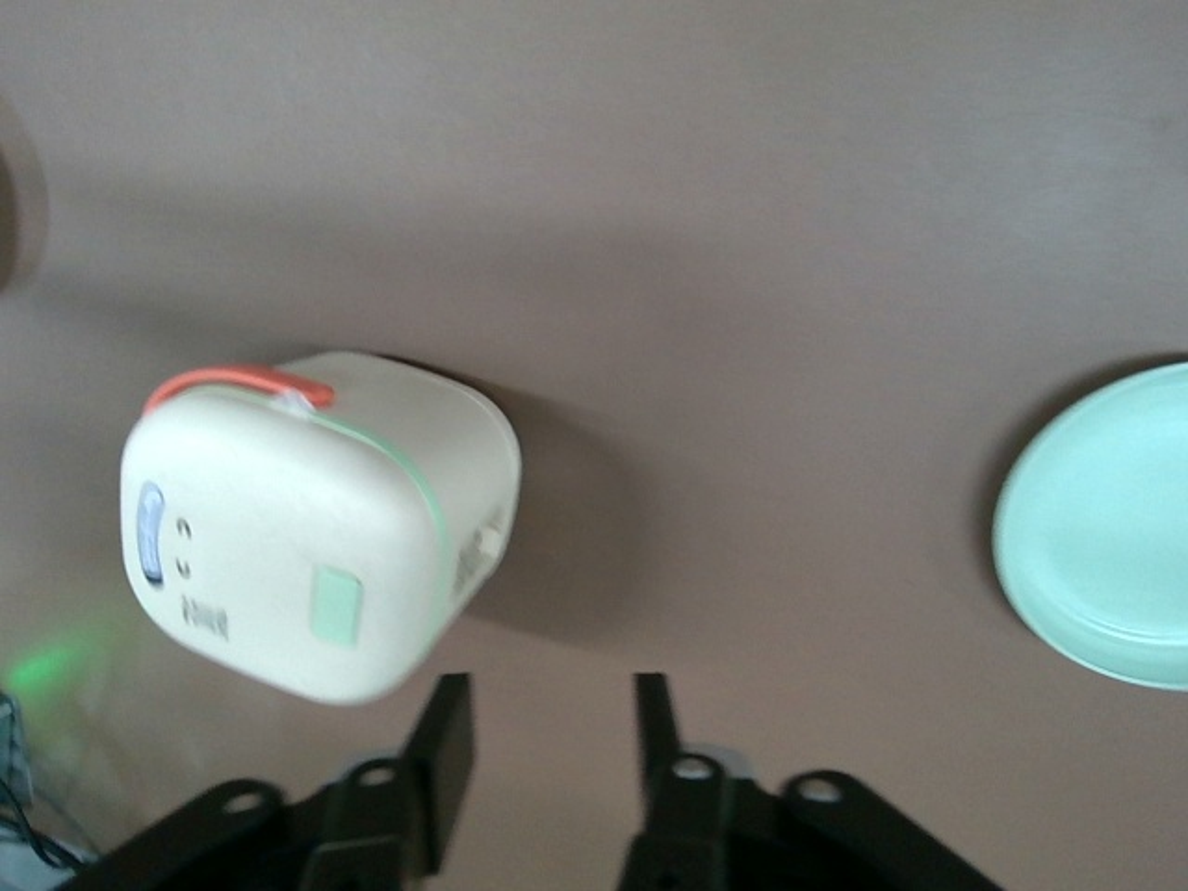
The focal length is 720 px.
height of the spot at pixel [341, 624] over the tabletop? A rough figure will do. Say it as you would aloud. Seven inches
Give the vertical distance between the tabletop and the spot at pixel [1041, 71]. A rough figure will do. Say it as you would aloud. Zero inches
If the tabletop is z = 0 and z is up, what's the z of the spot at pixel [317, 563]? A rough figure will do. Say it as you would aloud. Seven inches
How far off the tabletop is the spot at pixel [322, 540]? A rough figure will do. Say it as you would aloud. Seven inches
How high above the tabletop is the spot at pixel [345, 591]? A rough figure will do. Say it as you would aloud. Seven inches
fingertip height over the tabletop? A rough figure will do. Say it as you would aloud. Thirteen inches
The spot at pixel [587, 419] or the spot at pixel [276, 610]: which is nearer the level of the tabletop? The spot at pixel [587, 419]
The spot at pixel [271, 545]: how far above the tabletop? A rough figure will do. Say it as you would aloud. Seven inches
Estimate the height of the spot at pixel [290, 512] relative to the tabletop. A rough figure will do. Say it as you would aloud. Seven inches
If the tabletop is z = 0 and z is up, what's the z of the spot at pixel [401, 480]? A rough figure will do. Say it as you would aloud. Six inches
